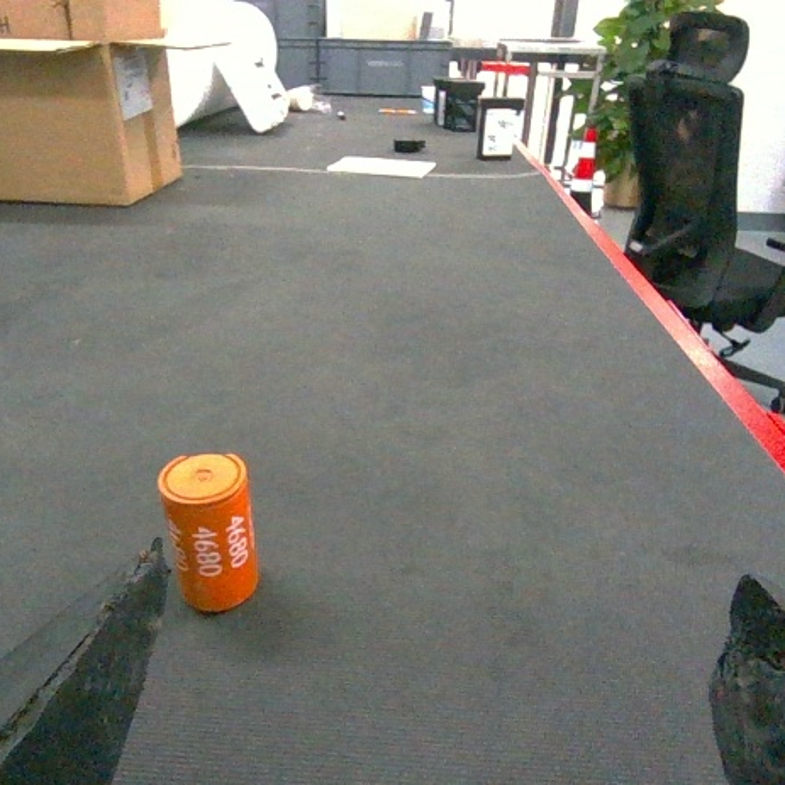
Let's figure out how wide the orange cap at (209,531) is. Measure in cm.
Roughly 4.4 centimetres.
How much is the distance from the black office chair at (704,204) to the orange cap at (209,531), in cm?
Around 187.8 centimetres, point to point.
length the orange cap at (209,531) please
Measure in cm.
Around 9.0 centimetres long.
